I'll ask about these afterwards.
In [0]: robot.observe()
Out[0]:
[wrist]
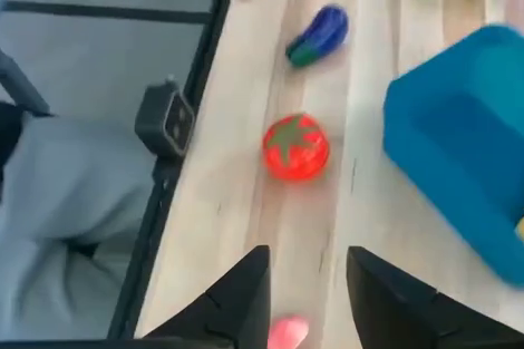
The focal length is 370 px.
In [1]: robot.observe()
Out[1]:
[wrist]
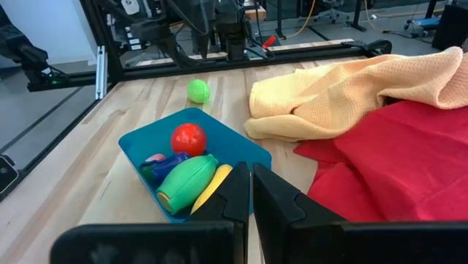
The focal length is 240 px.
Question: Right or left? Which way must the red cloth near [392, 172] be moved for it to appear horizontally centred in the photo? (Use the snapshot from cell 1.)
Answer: Left

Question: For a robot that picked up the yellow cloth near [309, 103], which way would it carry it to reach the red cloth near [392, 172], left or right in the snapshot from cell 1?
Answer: Right

